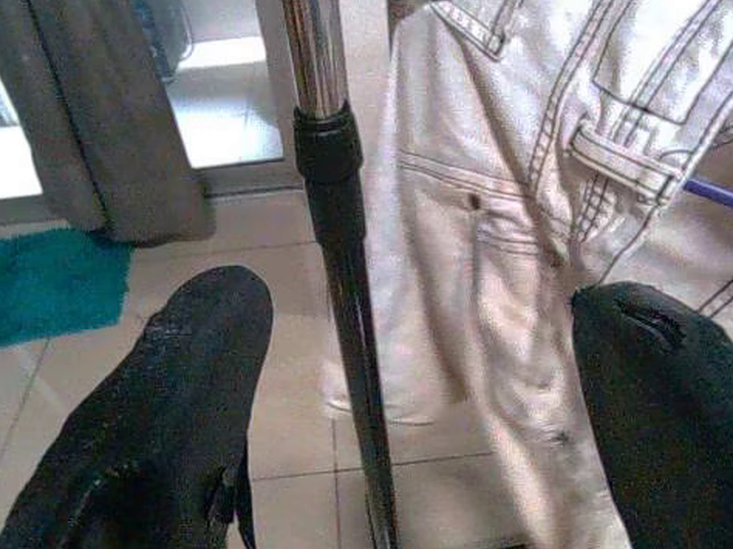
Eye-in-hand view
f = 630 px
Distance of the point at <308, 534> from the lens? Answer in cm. 87.4 cm
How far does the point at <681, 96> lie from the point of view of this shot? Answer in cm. 23.0 cm
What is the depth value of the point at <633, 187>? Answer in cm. 24.6 cm
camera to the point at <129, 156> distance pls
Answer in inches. 43.5 in
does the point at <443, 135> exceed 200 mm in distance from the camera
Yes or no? yes
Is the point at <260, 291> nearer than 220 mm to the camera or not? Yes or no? yes
